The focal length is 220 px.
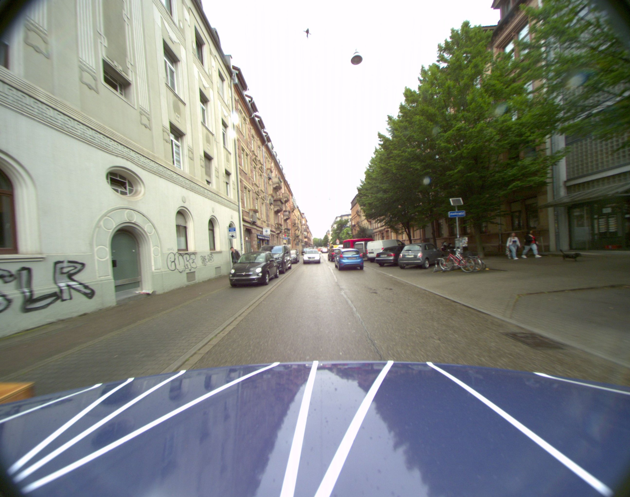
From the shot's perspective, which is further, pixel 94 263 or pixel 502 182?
pixel 502 182

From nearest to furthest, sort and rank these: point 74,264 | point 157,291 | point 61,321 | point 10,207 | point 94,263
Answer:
point 10,207, point 61,321, point 74,264, point 94,263, point 157,291

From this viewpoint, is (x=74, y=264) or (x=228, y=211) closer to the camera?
(x=74, y=264)

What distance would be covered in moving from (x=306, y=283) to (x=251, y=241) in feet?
39.5

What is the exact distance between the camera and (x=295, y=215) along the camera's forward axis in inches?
2432

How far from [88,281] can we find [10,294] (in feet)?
4.95

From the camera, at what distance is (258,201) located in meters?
24.3

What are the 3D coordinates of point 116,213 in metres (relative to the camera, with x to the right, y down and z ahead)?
(-6.21, -1.17, 6.89)

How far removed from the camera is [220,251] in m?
14.1

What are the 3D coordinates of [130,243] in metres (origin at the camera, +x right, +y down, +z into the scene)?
(-6.47, -0.27, 7.71)

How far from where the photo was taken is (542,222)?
13495 mm

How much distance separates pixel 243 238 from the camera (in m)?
18.0

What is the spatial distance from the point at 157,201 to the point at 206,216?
3.78 m

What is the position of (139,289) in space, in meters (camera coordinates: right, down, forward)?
(-6.33, 1.39, 7.92)

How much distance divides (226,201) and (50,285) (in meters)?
11.2

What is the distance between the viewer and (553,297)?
228 inches

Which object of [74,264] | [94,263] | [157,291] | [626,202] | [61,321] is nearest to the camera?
[61,321]

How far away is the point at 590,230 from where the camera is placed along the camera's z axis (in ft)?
37.6

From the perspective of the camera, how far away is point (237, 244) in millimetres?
17095

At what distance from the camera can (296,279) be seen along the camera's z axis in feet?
39.4

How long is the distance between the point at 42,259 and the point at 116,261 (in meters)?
2.10

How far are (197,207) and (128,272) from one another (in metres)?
5.09

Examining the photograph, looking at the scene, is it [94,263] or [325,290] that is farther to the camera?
[325,290]
